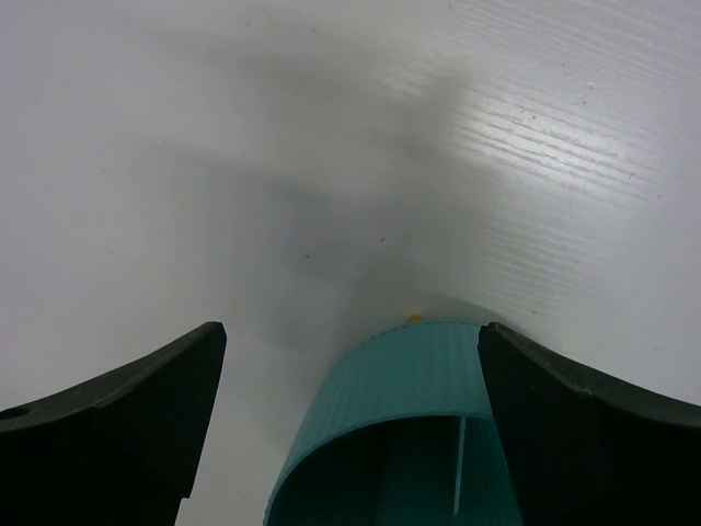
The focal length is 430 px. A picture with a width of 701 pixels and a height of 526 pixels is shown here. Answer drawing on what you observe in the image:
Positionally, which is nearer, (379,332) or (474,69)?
(474,69)

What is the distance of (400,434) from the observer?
0.208m

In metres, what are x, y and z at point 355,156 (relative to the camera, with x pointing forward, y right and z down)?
(0.209, -0.001, -0.054)

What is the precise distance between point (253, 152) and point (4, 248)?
0.172 m

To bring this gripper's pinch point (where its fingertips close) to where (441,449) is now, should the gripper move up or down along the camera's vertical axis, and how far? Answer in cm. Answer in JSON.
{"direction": "down", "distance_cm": 5.4}

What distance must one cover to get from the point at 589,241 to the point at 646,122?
56 mm

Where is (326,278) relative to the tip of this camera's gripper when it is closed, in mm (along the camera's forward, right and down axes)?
(82, -14, -16)

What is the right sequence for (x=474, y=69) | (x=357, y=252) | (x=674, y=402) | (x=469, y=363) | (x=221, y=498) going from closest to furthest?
1. (x=674, y=402)
2. (x=469, y=363)
3. (x=474, y=69)
4. (x=357, y=252)
5. (x=221, y=498)

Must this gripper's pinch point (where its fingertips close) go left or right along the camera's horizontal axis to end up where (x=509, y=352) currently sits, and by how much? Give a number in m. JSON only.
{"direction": "right", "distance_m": 0.045}

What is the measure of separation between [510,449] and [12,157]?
286 millimetres

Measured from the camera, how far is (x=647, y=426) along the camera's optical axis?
0.064 metres

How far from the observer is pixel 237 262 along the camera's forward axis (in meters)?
0.236

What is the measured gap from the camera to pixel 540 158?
19.6cm

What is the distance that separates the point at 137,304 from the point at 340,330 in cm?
12.3

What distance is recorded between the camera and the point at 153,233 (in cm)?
23.8

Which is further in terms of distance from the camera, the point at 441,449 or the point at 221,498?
the point at 221,498

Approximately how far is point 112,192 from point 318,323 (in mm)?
134

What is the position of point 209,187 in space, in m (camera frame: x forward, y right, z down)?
(0.225, -0.078, -0.042)

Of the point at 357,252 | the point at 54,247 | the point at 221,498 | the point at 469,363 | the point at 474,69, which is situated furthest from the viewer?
the point at 221,498

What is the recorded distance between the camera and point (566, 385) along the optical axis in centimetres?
8.9

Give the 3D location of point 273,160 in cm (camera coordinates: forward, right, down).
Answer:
(21.5, -4.3, -5.4)

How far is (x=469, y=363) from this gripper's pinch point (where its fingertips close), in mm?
51

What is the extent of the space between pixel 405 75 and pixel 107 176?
16.6cm

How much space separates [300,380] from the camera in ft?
0.834

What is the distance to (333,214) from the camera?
21.9cm

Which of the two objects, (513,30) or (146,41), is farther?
(146,41)

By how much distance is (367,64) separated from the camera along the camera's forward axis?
0.639ft
